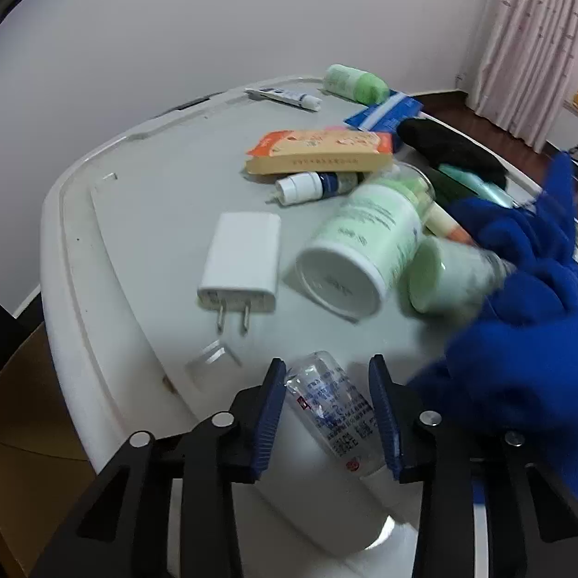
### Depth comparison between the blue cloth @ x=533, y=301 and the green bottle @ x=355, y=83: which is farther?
The green bottle.

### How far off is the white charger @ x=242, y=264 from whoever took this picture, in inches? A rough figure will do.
5 inches.

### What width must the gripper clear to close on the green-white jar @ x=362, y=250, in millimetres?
43 millimetres.

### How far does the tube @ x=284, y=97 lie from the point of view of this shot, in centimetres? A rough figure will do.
28 centimetres.

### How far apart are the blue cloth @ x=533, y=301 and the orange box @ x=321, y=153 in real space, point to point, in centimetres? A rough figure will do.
16 centimetres.

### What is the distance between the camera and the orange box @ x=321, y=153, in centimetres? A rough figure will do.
18 centimetres.

